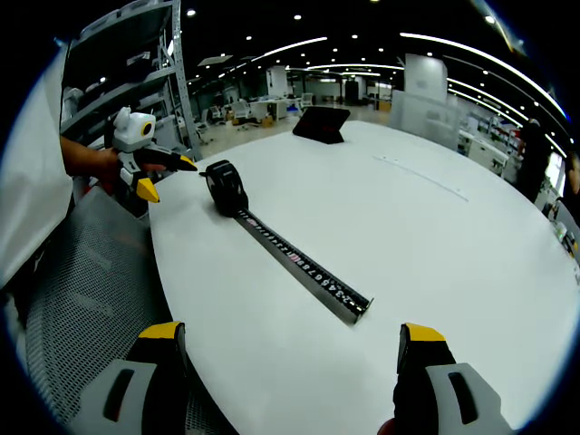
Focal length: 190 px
The point at (283,333) — depth? -> Roughly 16.7cm
How far does the point at (252,379) lie from the point of view of this shot? -> Roughly 13.2cm
What depth would a depth sensor at the camera report for the point at (389,264)? -> Roughly 21.5cm
depth from camera for the point at (413,141) -> Roughly 59.3cm
Is the point at (421,122) at a shallower depth than the point at (247,189)? -> No
What's the straight distance from the point at (283,333) over to the point at (247,189)? -> Roughly 27.8cm
Find the distance between the point at (252,379) and the point at (289,73). -> Roughly 680.3cm
